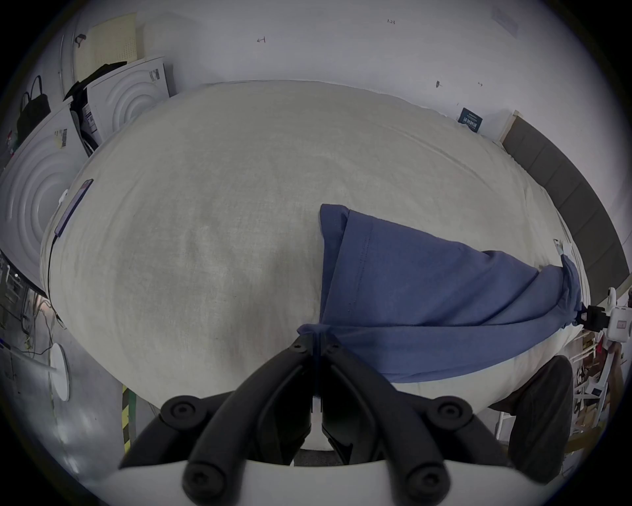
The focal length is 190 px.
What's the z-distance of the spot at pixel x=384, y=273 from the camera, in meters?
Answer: roughly 0.154 meters
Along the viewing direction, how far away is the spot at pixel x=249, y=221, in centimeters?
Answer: roughly 17.7 centimeters
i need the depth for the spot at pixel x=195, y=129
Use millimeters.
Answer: roughly 280 millimeters
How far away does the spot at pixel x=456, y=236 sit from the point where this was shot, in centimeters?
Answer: roughly 19.5 centimeters
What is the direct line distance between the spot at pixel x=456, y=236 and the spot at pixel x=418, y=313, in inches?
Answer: roughly 5.0 inches
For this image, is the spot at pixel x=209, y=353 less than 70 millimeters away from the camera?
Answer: no
